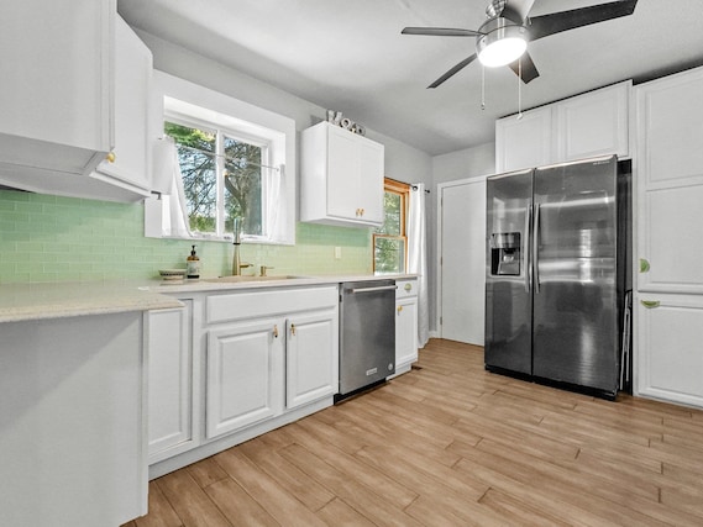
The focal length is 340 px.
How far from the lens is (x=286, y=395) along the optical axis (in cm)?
218

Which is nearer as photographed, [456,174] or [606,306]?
[606,306]

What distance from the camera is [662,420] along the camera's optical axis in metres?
2.44

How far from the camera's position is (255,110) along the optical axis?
8.65 feet

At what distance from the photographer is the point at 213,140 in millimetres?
2560

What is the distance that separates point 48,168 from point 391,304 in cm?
241

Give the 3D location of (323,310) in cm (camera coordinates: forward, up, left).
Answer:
(243, -34, 21)

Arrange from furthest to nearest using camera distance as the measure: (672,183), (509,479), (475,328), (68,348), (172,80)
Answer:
(475,328), (672,183), (172,80), (509,479), (68,348)

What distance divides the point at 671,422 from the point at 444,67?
9.72 feet

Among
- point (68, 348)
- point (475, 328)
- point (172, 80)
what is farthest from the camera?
point (475, 328)

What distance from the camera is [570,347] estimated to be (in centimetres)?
289

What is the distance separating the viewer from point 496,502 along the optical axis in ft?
5.04

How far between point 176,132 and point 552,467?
122 inches

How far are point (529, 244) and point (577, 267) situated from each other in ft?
1.31

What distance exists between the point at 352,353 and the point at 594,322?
193 cm

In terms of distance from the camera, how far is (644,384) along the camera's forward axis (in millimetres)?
2815

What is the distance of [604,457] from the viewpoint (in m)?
1.93

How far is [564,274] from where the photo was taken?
9.56 ft

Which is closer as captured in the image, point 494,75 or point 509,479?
point 509,479

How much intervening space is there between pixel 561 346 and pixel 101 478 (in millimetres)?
3163

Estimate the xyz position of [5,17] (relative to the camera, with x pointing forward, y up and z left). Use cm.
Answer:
(95, 72, 101)

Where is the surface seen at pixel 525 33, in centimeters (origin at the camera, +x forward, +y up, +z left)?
(179, 118, -89)
